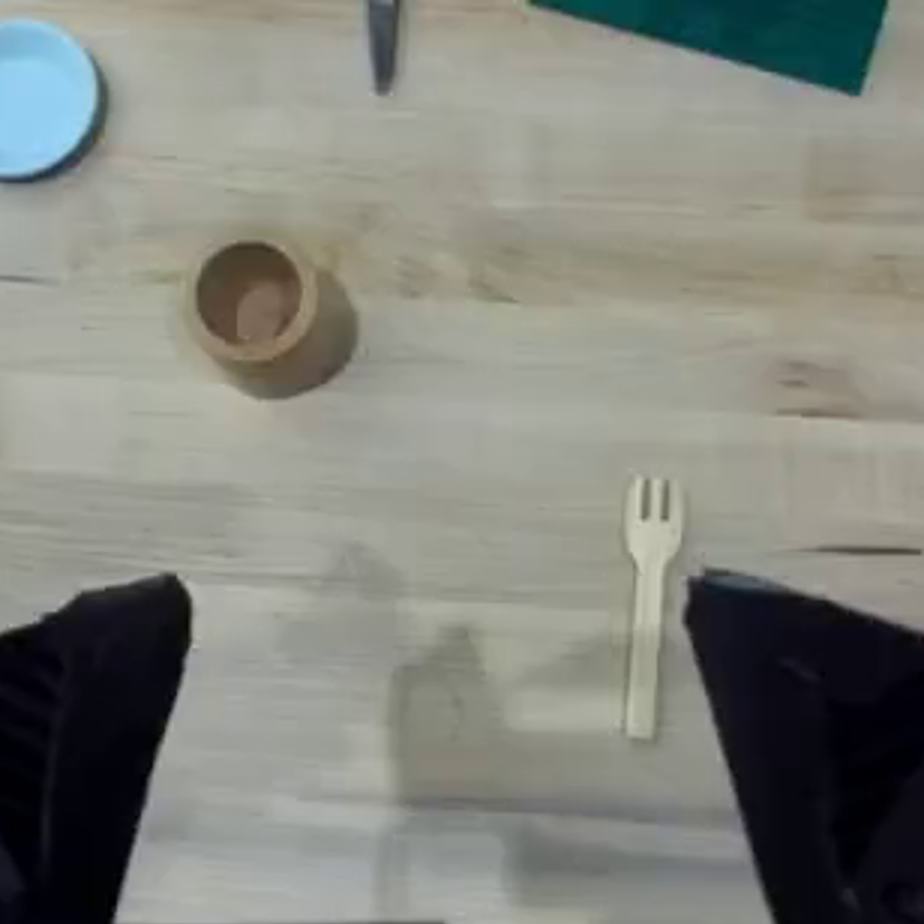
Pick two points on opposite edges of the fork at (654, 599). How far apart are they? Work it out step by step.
True span ≈ 11.3 cm
Edges: (654, 478), (654, 739)
Apparent span = 739 − 478 = 261 px
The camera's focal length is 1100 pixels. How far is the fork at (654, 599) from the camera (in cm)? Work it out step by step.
Distance = focal length × true span / apparent span = 1100 × 11.3 / 261 = 47.6 cm
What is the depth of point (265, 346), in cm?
44.1
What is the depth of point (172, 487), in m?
0.49
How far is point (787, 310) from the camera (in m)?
0.49
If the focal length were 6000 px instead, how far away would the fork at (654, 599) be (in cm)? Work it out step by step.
Distance = focal length × true span / apparent span = 6000 × 11.3 / 261 = 259.8 cm
